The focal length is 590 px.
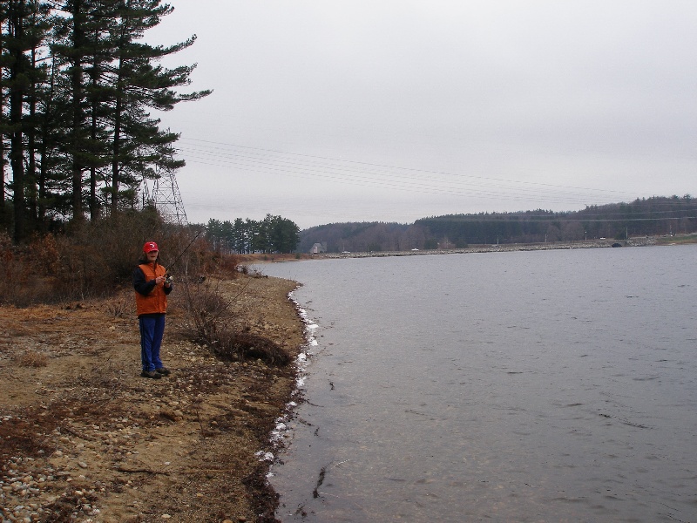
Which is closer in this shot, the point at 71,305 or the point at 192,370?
the point at 192,370

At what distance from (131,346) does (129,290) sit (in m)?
7.27

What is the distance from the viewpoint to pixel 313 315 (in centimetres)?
2484

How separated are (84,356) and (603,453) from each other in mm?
8372

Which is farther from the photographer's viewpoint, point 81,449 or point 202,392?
point 202,392

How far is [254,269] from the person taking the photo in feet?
167

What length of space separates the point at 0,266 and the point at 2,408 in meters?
11.6

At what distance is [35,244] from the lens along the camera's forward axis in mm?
19984

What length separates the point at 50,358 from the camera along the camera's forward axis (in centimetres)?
969

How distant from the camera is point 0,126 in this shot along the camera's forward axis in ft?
68.8

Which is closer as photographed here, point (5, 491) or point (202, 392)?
point (5, 491)

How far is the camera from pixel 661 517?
21.3 feet

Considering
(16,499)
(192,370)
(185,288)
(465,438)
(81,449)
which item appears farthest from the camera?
(185,288)

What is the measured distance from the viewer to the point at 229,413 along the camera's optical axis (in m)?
8.92

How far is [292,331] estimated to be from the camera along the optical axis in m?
18.7

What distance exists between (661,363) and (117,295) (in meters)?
15.1

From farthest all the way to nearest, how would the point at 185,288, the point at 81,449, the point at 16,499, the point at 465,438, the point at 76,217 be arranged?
the point at 76,217 > the point at 185,288 > the point at 465,438 > the point at 81,449 > the point at 16,499

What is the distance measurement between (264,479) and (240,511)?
3.11ft

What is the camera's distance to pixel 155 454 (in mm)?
6816

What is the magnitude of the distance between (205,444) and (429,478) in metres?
2.87

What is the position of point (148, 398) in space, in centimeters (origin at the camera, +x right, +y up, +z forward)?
(-287, -197, 850)

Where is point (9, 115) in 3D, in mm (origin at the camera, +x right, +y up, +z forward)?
(-13701, 5892, 23875)

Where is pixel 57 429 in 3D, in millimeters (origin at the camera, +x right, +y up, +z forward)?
(-3275, -1885, 6645)
